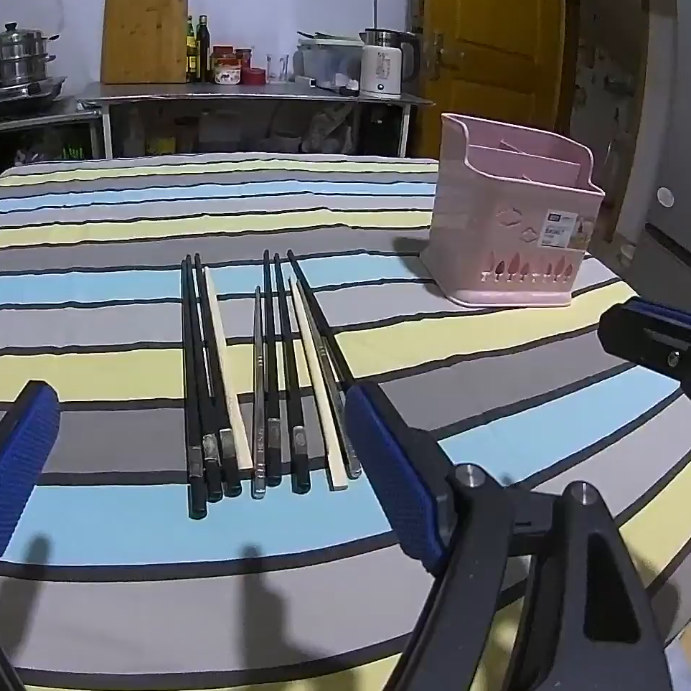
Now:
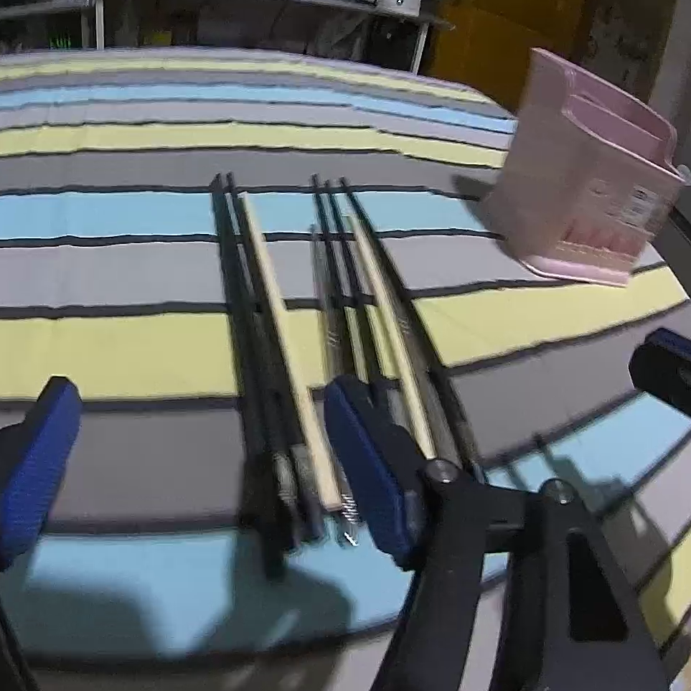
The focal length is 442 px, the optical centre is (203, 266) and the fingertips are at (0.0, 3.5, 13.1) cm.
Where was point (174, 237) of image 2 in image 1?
[150, 300]
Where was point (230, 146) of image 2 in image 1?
[201, 233]
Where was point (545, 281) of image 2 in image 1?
[471, 311]
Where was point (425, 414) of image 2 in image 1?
[333, 412]
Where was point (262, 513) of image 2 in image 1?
[194, 473]
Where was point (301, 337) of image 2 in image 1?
[237, 362]
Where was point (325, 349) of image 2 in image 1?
[255, 369]
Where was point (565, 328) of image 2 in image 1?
[483, 344]
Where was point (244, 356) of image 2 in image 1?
[191, 374]
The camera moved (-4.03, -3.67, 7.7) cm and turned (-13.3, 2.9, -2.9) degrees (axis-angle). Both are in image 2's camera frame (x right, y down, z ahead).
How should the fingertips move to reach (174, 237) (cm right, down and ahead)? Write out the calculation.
In image 1: (150, 300)
Lens distortion: small
With the camera's turn undone = (150, 300) rotated by (13.3, -2.9, 2.9) degrees = (127, 193)
Disparity in x = 127 - 174 = -47 px
Pixels from centre = 127 - 203 = -76 px
Depth = (focal length · move right - pixels from centre · move ahead) / disparity = (442 · (-4.03) - (-76) · 7.7) / (-47) = (-1781.26 - (-585.2)) / (-47) = -1196.06 / (-47) = 25.4 cm
Right of the camera = (x - centre x) · depth / focal length = (174 - 203) · 25.4 / 442 = -1.7 cm
Down from the camera = (y - centre y) · depth / focal length = (237 - 266) · 25.4 / 442 = -1.7 cm
Offset = (right, down, depth) - fingertips = (-1.7, -1.7, 25.4) - (0.0, 3.5, 13.1) = (-1.7, -5.2, 12.3) cm
Between the fingers? no
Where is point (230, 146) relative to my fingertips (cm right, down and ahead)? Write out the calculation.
In image 1: (201, 233)
Lens distortion: small
With the camera's turn undone = (201, 233) rotated by (13.3, -2.9, 2.9) degrees = (182, 125)
Disparity in x = 182 - 230 = -48 px
Pixels from centre = 182 - 203 = -21 px
Depth = (focal length · move right - pixels from centre · move ahead) / disparity = (442 · (-4.03) - (-21) · 7.7) / (-48) = (-1781.26 - (-161.7)) / (-48) = -1619.56 / (-48) = 33.7 cm
Right of the camera ≈ 2.2 cm
Down from the camera ≈ -9.5 cm
Offset = (right, down, depth) - fingertips = (2.2, -9.5, 33.7) - (0.0, 3.5, 13.1) = (2.2, -13.0, 20.6) cm
Between the fingers? no
